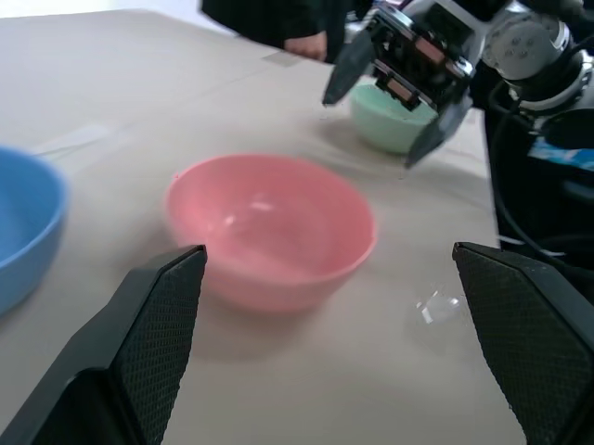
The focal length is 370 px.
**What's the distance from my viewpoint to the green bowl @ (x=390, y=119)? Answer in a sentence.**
Along the camera's viewing axis, the green bowl @ (x=390, y=119) is 41.3 centimetres out.

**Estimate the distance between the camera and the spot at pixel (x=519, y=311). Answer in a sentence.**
The z-distance from the camera to the spot at pixel (x=519, y=311) is 7.4 centimetres.

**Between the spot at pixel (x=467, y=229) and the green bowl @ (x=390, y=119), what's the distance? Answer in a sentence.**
Taking depth into account, the spot at pixel (x=467, y=229) and the green bowl @ (x=390, y=119) are 15.0 centimetres apart.

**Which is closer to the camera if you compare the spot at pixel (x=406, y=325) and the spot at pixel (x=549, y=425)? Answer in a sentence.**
Of the spot at pixel (x=406, y=325) and the spot at pixel (x=549, y=425), the shallower in depth is the spot at pixel (x=549, y=425).

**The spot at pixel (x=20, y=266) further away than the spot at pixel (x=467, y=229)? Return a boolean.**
false

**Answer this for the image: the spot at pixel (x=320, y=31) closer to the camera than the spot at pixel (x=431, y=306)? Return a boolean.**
false

